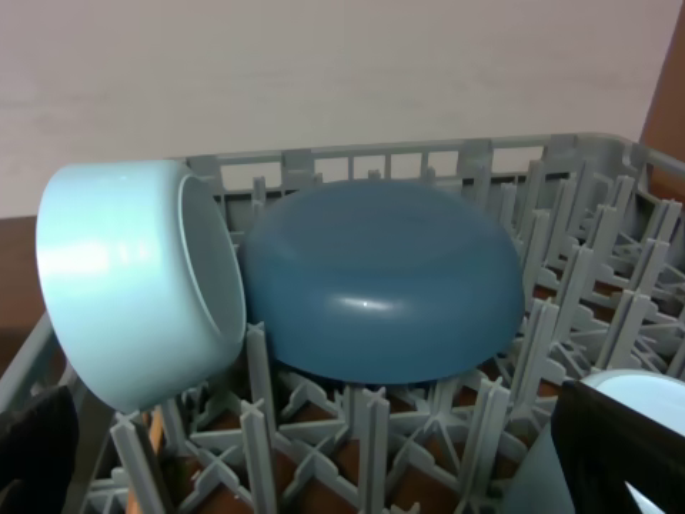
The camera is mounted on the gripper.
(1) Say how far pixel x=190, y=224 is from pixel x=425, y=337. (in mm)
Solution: Around 132 mm, point to point.
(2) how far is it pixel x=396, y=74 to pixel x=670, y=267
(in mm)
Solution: I get 355 mm.
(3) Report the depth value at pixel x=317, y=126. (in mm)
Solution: Pixel x=317, y=126 sits about 582 mm away.
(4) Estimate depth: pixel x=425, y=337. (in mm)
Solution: 243 mm or so.
